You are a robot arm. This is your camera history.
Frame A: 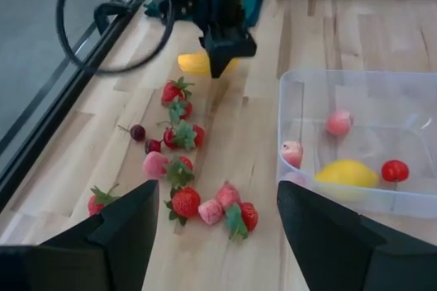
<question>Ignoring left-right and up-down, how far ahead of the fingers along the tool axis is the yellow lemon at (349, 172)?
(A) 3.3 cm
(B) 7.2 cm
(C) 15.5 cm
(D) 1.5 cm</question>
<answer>C</answer>
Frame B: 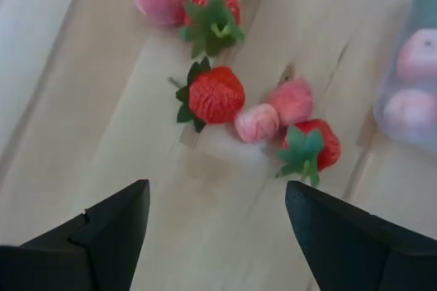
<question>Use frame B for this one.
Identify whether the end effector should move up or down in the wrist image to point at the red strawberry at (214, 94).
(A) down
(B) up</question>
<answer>B</answer>
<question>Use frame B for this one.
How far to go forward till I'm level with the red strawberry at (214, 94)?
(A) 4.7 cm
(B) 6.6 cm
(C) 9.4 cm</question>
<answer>A</answer>
